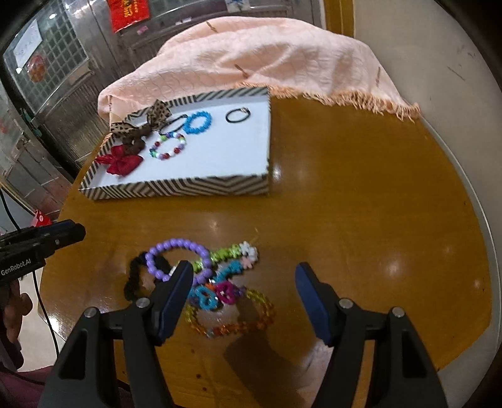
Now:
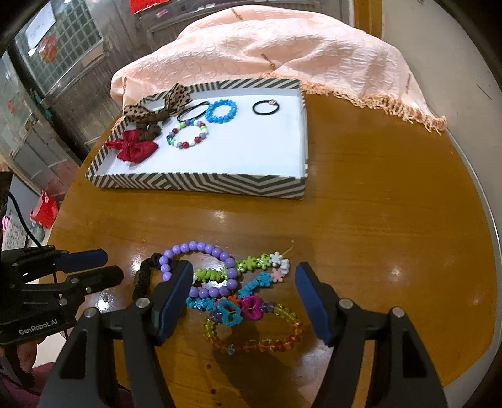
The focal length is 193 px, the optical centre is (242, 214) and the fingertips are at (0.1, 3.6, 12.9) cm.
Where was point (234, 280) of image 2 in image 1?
[209, 269]
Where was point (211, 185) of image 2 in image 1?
[187, 188]
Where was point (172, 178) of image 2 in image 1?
[154, 186]
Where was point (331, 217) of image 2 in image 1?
[296, 208]
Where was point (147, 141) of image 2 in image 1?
[132, 155]
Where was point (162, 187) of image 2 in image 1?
[146, 194]
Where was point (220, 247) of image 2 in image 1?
[196, 241]
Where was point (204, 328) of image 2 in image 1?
[185, 314]
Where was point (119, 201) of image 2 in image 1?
[110, 210]
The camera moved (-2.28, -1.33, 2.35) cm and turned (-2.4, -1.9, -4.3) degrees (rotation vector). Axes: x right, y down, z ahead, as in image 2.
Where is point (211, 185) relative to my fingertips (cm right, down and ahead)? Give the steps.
Same point in image 1: (187, 188)
Lens distortion: too large to triangulate
Estimated depth: about 19.6 cm
Right of the camera: about -3.2 cm
Down from the camera: about -3.1 cm
From the fingertips = (right, down, depth) - fingertips = (-3.2, -3.1, 19.6) - (0.1, 3.6, 12.9) = (-3.3, -6.7, 6.7) cm
Is that point where the fingertips would close? no
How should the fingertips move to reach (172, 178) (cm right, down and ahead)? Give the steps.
Same point in image 1: (154, 186)
Lens distortion: small
With the camera's turn undone = (154, 186) rotated by (2.4, 1.9, 4.3) degrees = (164, 172)
Shift in x = 164 - 172 = -8 px, too small to triangulate
Estimated depth: about 19.8 cm
Right of the camera: about -7.7 cm
Down from the camera: about -4.0 cm
From the fingertips = (right, down, depth) - fingertips = (-7.7, -4.0, 19.8) - (0.1, 3.6, 12.9) = (-7.8, -7.6, 6.9) cm
Is that point where the fingertips would close? no
